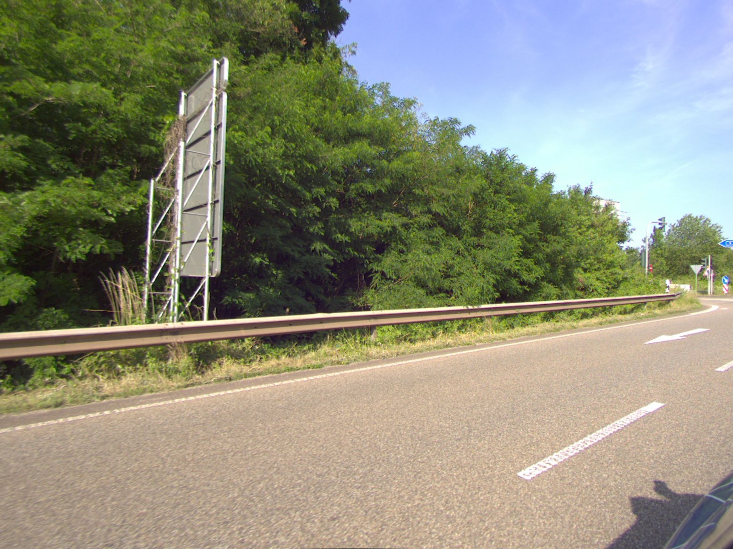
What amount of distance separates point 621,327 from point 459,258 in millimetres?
5437

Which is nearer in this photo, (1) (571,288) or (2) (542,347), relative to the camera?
(2) (542,347)

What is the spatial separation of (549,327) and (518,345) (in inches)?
132

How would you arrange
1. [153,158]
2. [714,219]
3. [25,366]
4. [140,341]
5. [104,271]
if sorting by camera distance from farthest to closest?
[714,219] > [104,271] > [153,158] > [25,366] > [140,341]

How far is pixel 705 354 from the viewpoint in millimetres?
8652

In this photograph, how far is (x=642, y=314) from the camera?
16888mm

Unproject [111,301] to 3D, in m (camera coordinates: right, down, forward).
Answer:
(-7.35, 0.74, 12.90)

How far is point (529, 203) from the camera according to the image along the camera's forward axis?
1619 centimetres

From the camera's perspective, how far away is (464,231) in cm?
1693

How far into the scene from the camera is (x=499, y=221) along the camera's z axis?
16.3 m

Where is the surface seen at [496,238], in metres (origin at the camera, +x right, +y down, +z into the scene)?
(4.55, -1.22, 15.97)

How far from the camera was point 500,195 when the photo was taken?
16.4 m

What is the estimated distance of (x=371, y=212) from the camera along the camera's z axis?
14976mm

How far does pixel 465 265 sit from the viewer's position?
53.6 feet

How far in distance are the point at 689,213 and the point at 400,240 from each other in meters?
71.6

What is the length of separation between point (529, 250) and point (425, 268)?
21.8ft

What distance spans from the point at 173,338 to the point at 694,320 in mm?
16604

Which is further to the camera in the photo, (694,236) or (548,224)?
(694,236)

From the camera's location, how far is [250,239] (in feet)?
48.3

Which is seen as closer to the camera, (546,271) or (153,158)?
(153,158)

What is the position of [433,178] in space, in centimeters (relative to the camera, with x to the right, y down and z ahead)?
(241, -336, 1646)

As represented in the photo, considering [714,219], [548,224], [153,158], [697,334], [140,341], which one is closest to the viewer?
[140,341]

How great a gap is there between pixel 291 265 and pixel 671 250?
70123mm
